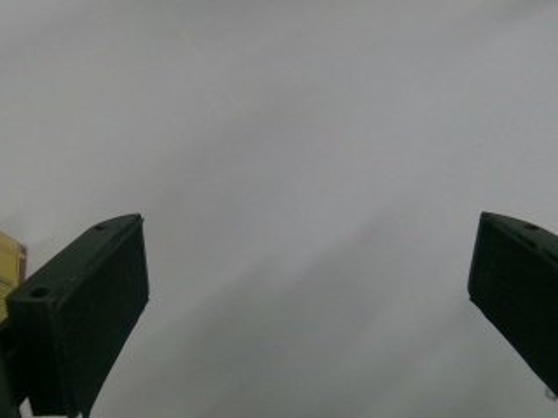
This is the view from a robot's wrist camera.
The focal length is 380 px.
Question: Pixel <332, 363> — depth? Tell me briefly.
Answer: Looks like 0.123 m.

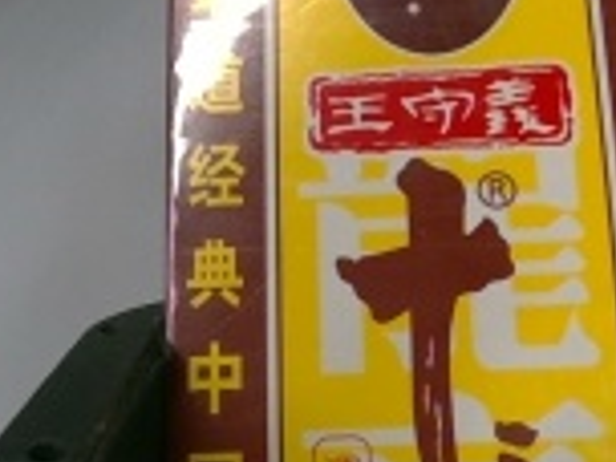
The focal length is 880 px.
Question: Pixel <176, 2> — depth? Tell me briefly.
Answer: Looks like 0.093 m.

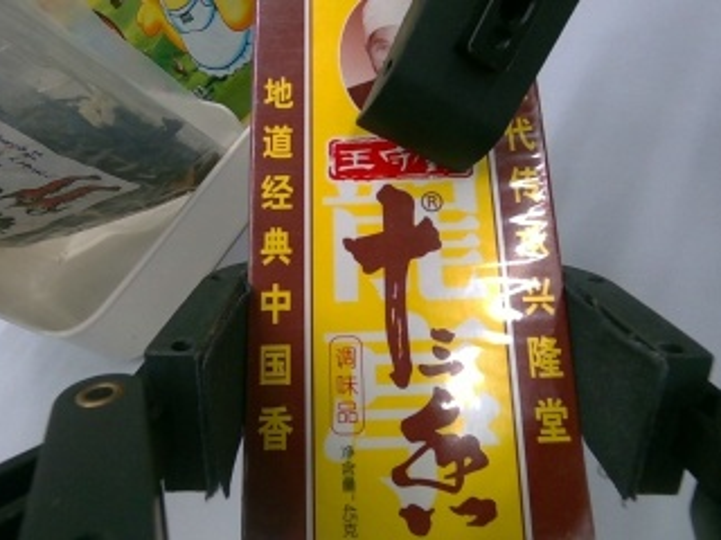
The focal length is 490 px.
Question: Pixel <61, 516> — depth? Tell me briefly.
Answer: Looks like 0.042 m.

